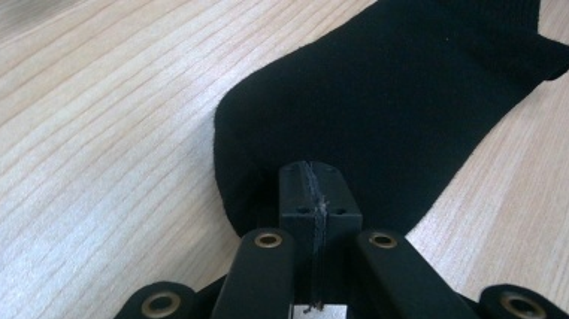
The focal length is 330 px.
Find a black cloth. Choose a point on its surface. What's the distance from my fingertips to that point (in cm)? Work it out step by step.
Where the fingertips would meet: at (304, 200), depth ≈ 11.4 cm
Black cloth: at (380, 102), depth ≈ 13.7 cm
Ahead = object depth - fingertip depth = 13.7 - 11.4 = 2.3 cm
Right of the fingertips ≈ 3.4 cm
Down from the fingertips ≈ -4.0 cm
Distance = √(ahead² + right² + down²) = √(2.3² + 3.4² + (-4.0)²) = 5.7 cm
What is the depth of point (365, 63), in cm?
14.3
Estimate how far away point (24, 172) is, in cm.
10.0
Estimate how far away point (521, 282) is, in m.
0.12
